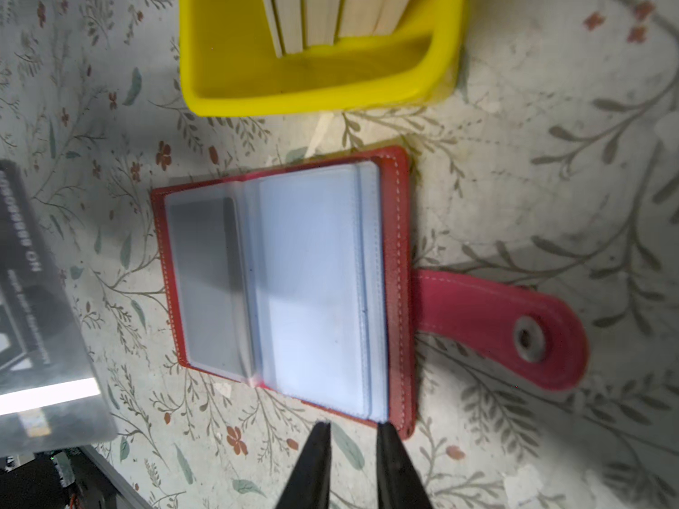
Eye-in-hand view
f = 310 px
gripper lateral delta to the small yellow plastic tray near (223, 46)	Left: 5 centimeters
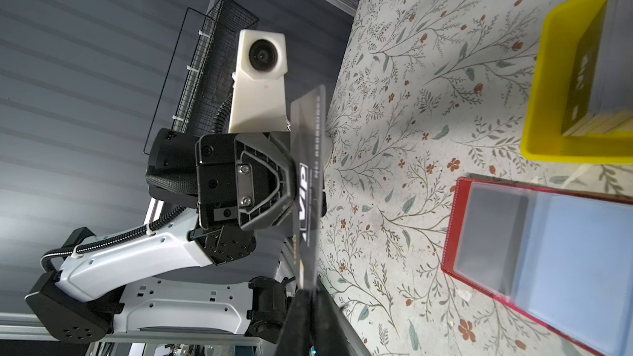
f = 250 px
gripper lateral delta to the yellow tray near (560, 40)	Right: 21 centimeters
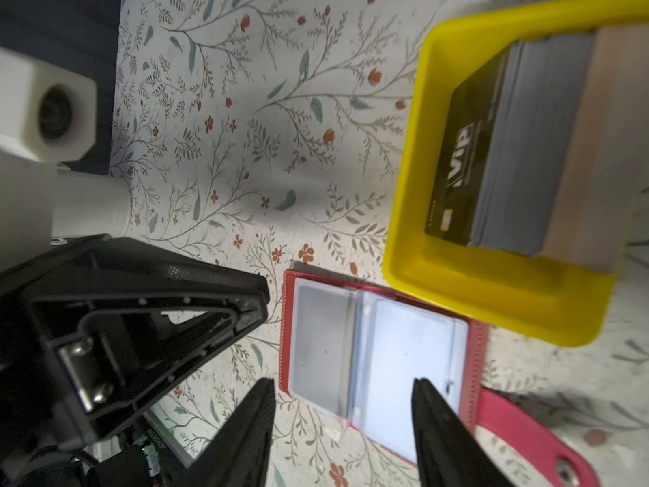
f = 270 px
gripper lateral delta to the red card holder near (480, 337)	Right: 8 centimeters
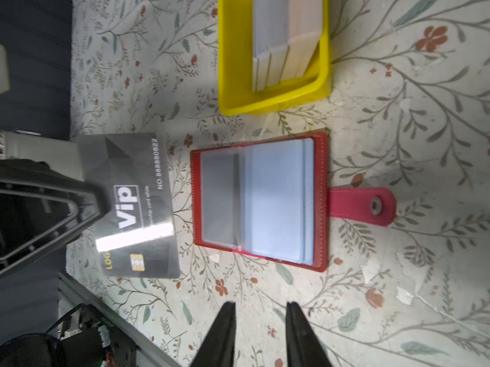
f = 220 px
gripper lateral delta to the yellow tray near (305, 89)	Right: 3 centimeters
